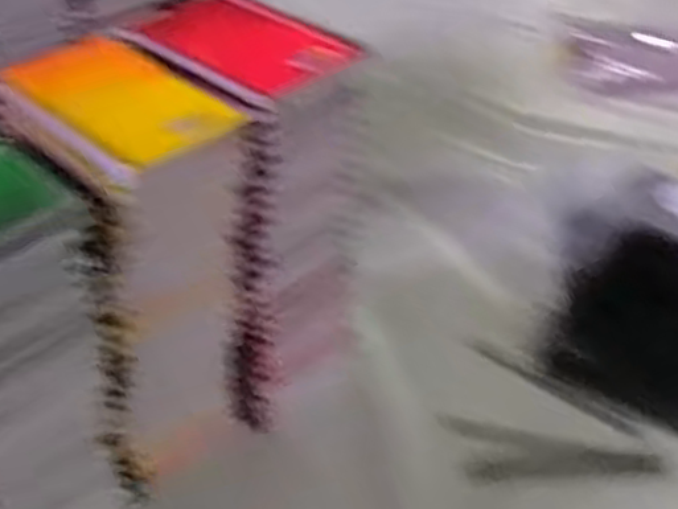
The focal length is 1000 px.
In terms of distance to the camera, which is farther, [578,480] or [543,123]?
[543,123]

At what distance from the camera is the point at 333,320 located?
2.337 feet

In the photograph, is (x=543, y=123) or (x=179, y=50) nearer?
(x=179, y=50)

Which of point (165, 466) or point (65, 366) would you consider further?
point (165, 466)

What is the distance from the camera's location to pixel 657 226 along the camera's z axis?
2.603 ft

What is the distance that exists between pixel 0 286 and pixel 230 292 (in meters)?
0.182

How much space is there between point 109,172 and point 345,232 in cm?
21.8

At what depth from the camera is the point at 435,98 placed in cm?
102.6

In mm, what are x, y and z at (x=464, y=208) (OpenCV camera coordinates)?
(120, -44, 950)

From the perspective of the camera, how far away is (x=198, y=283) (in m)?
0.615

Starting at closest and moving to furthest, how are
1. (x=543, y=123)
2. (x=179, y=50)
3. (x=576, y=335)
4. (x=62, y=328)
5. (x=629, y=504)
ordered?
(x=62, y=328) → (x=179, y=50) → (x=629, y=504) → (x=576, y=335) → (x=543, y=123)

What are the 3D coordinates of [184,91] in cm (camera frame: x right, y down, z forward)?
(-8.7, -9.1, 55.8)

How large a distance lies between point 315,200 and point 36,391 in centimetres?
21.1

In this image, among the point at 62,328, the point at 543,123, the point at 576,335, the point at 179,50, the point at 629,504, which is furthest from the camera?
the point at 543,123

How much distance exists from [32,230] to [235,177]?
0.130 metres

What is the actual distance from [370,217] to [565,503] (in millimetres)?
295

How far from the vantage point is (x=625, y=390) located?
0.760 metres

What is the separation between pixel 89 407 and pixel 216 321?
0.350ft

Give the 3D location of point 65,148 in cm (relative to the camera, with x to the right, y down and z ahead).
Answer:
(-14.0, -5.4, 51.4)

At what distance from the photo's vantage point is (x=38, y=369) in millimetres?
517

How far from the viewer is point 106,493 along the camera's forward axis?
0.625 meters

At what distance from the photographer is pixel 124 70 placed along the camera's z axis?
1.857 ft

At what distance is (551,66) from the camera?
1061mm
